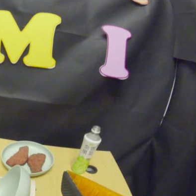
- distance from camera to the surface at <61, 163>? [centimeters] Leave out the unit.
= 58.5
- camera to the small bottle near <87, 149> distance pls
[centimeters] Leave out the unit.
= 53.6
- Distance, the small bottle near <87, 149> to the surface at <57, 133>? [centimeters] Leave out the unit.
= 30.0
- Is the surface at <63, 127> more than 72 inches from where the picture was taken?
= no
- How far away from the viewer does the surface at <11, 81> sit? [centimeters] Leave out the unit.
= 62.2
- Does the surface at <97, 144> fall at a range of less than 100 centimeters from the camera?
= yes
